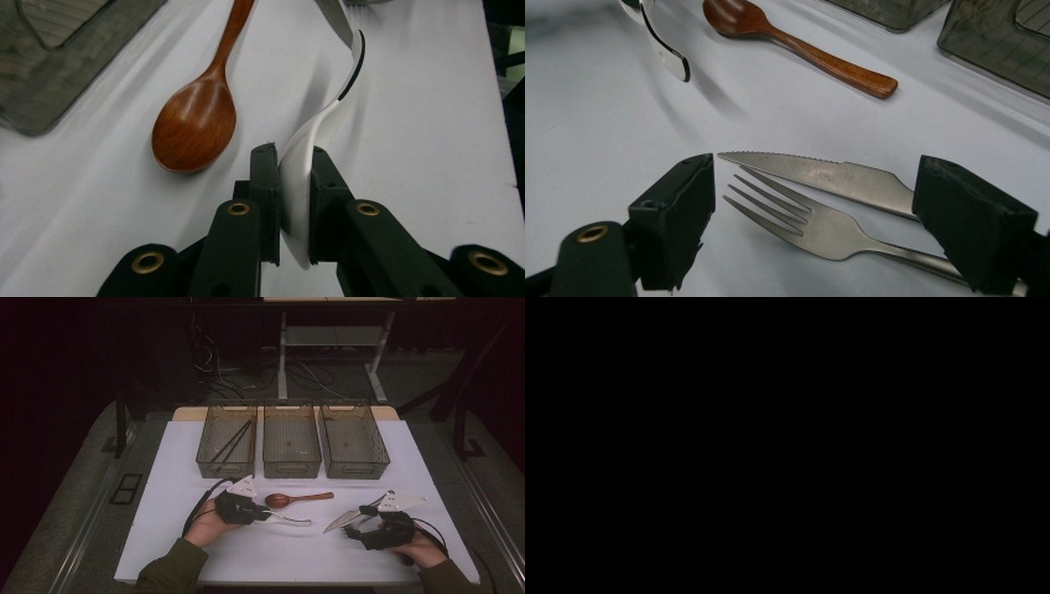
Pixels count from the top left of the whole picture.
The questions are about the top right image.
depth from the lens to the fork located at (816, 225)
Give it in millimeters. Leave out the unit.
124

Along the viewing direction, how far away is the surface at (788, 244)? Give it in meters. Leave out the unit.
0.122

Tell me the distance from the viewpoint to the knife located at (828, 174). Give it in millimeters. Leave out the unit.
139

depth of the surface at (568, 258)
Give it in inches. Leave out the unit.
2.0

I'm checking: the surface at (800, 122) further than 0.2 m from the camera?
no

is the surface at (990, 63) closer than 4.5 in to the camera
no

